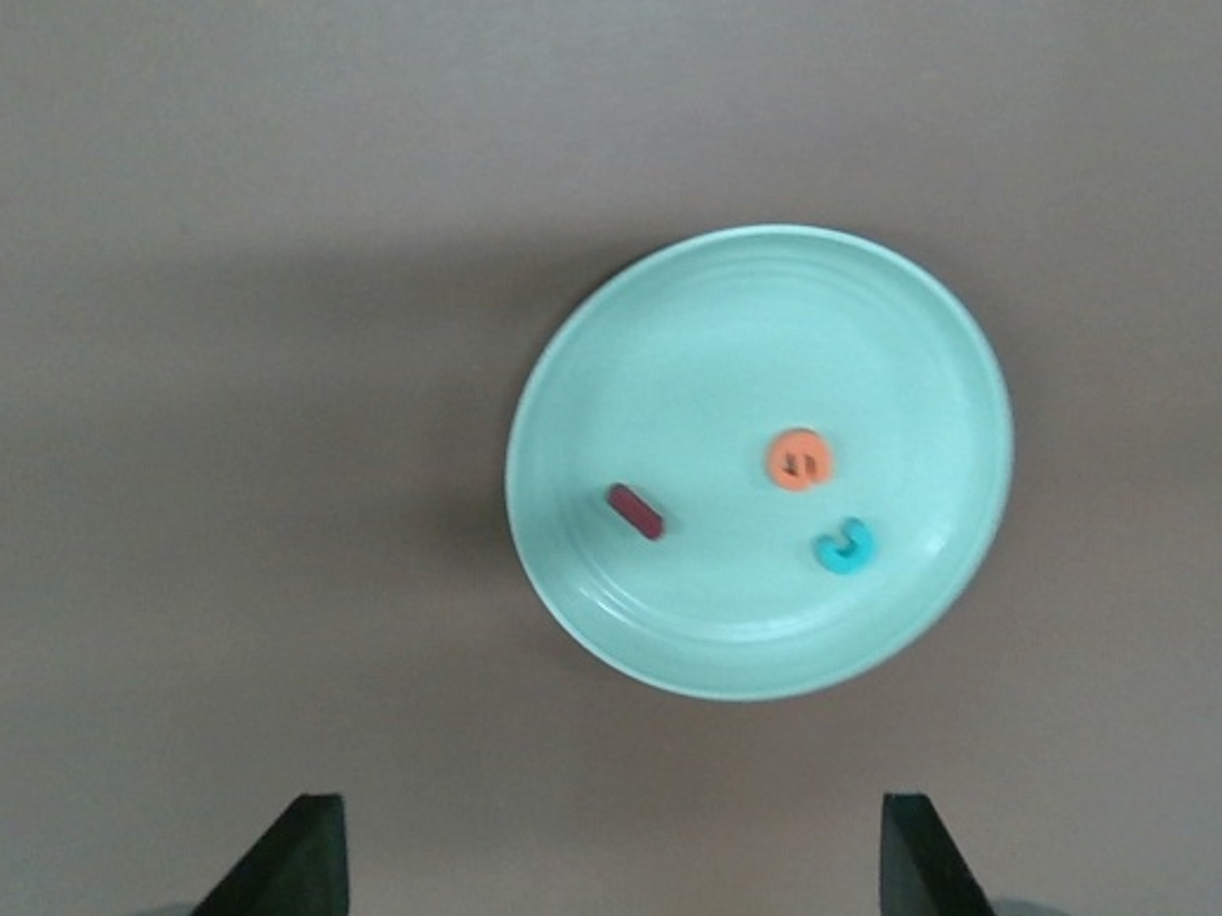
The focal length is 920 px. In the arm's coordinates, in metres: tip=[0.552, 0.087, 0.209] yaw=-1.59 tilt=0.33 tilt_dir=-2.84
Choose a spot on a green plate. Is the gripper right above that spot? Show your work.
Green plate: at (742, 335)
Going straight down, the gripper lands at: (587, 421)
Offset right in the picture ≈ 0.061 m
Offset up in the picture ≈ 0.029 m
Picture right, in the arm's axes = (cos(yaw), sin(yaw)) = (cos(-1.59), sin(-1.59)) = (-0.019, -1.000)
Picture up, in the arm's axes = (-sin(yaw), cos(yaw)) = (1.000, -0.019)
Move = offset right × picture right + offset up × picture up = 0.061 × (-0.019, -1.000) + 0.029 × (1.000, -0.019) = (0.028, -0.062) m
New position = tip + move = (0.552, 0.087) + (0.028, -0.062) = (0.580, 0.025) m
Length of the move = √(0.028² + (-0.062)²) = 0.068 m
Lined up (within 0.02 m)? 0.068 ≥ 0.02, so no
